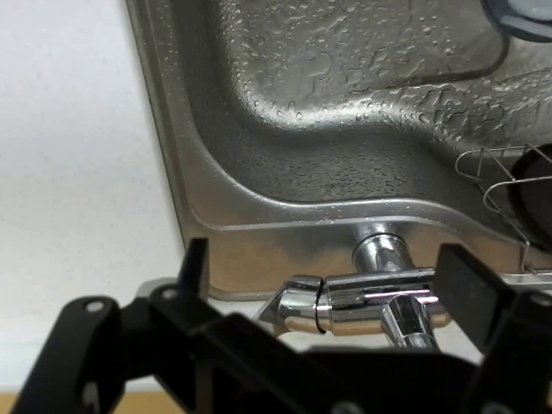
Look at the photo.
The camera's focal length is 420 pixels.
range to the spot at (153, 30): 314 mm
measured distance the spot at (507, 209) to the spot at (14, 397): 556 mm
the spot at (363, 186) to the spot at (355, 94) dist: 144 mm
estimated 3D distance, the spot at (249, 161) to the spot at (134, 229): 131 mm
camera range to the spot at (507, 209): 450 mm
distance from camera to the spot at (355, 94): 503 mm
